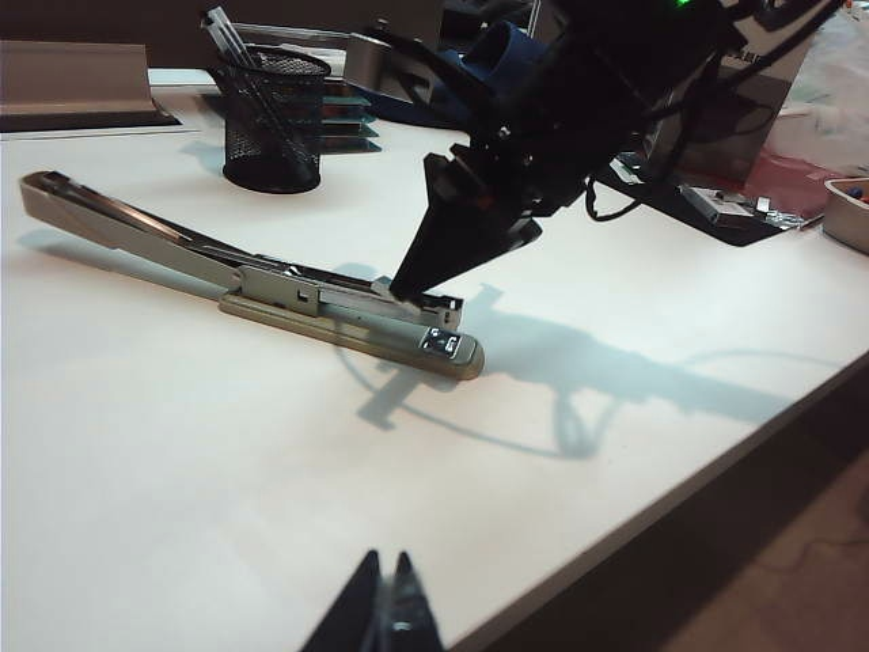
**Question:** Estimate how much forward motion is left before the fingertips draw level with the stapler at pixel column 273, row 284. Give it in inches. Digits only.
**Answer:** 10.5

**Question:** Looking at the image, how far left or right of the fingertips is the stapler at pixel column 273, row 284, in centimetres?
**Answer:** left: 9.6

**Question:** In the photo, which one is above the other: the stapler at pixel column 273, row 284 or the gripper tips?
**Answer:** the stapler at pixel column 273, row 284

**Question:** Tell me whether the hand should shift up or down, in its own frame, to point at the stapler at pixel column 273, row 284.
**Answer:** down

